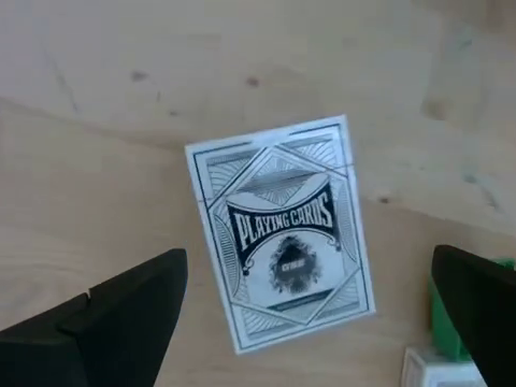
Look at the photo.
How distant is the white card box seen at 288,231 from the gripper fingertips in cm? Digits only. 3.6
